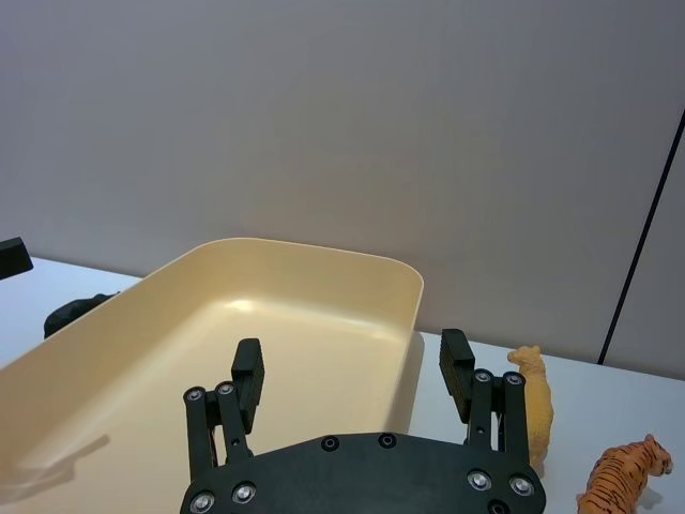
**Does point 454,156 appear deeper in the image than point 310,484? Write 1 for yes and 0 for no.**
1

**Estimate depth: point 191,383. Use centimetres.**
Point 191,383 sits about 37.8cm away.

**What distance separates point 498,299 from the camera (centimetres)?**
42.1cm or so.

**how far away is point 97,336 from point 478,342
Use centimetres.**
roughly 36.4cm

